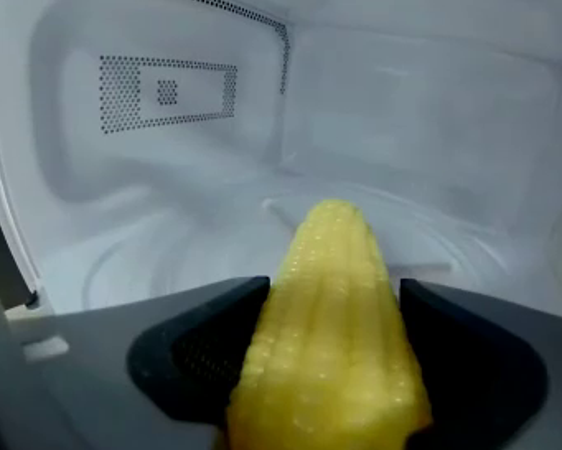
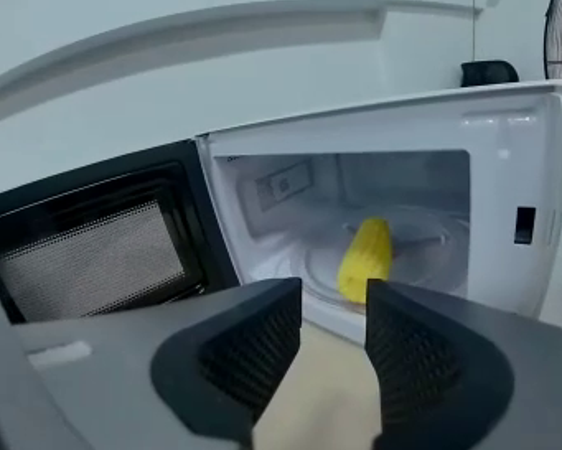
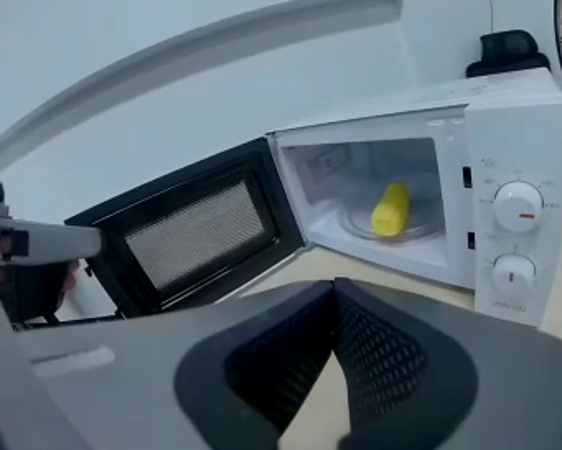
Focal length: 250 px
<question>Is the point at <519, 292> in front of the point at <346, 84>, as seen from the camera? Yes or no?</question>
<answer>Yes.</answer>
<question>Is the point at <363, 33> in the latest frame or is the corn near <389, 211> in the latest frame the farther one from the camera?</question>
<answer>The point at <363, 33> in the latest frame.</answer>
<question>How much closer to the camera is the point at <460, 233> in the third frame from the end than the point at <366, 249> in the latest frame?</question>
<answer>203 mm.</answer>
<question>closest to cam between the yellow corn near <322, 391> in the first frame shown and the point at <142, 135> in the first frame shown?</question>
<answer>The yellow corn near <322, 391> in the first frame shown.</answer>
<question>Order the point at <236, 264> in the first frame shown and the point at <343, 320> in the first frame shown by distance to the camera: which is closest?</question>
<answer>The point at <343, 320> in the first frame shown.</answer>
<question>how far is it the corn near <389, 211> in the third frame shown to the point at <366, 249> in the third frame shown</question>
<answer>About 81 mm.</answer>
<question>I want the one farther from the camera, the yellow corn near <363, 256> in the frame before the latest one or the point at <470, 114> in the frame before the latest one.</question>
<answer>The yellow corn near <363, 256> in the frame before the latest one.</answer>
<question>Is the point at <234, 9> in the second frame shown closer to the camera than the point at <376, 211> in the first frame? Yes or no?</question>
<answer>No.</answer>
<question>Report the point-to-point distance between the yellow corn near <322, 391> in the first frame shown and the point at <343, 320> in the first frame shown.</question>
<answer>About 23 mm.</answer>
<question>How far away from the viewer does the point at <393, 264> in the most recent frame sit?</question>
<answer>About 362 mm.</answer>
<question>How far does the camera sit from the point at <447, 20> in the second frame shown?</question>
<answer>About 816 mm.</answer>
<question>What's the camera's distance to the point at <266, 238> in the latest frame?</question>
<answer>About 498 mm.</answer>
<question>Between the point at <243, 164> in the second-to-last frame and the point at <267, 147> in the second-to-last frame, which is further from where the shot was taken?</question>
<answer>The point at <243, 164> in the second-to-last frame.</answer>
